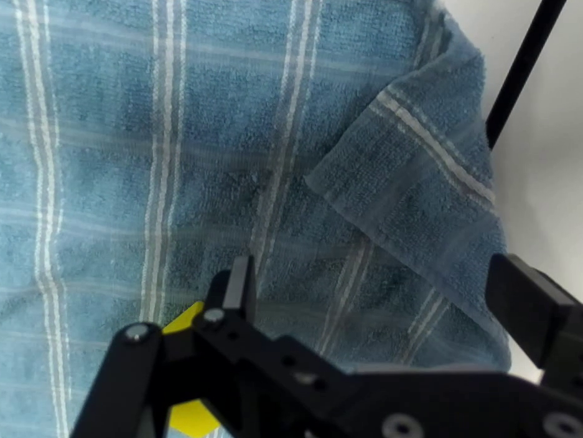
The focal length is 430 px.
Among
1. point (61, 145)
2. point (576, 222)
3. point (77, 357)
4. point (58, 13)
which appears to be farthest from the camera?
point (77, 357)

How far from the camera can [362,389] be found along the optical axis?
0.08 metres

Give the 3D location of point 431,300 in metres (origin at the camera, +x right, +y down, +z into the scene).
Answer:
(0.088, 0.051, 0.270)

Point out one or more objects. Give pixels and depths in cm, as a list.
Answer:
- blue towel (96, 148): 21.9 cm

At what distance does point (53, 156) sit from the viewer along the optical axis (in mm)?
220

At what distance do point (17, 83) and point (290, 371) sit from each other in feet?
0.65

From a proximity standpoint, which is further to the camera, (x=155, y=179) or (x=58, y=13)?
(x=155, y=179)

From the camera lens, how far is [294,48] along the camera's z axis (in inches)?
7.75

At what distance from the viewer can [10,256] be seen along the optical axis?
249 mm

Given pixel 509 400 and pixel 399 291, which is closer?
pixel 509 400

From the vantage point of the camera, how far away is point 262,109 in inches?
8.31

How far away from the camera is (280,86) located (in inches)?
8.09

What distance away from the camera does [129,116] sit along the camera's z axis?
0.693 feet

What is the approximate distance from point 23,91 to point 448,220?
22.7cm

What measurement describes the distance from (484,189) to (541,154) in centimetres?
3.5

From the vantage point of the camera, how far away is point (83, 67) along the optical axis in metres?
0.20

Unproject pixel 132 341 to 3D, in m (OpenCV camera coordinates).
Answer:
(-0.039, 0.030, 0.105)

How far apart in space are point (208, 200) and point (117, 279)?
0.08 m
